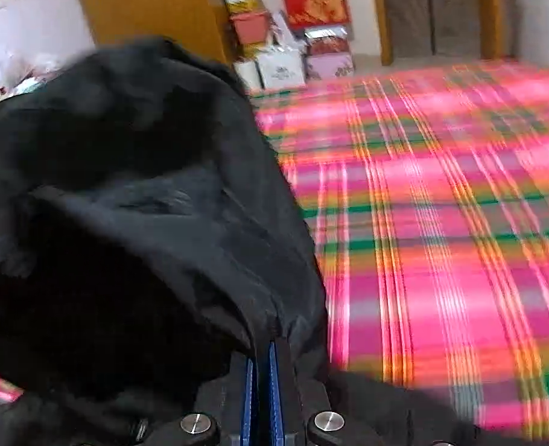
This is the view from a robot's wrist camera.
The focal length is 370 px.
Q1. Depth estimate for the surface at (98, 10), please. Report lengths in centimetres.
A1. Approximately 178.9 centimetres.

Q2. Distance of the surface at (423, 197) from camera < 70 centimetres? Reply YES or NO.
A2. YES

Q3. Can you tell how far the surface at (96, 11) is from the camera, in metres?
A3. Somewhere near 1.792 metres.

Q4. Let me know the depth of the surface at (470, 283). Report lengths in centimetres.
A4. The surface at (470, 283) sits about 36.4 centimetres away.

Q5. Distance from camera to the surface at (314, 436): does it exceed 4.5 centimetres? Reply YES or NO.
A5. YES

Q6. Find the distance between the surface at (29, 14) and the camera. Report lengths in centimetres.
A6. The camera is 140.1 centimetres from the surface at (29, 14).

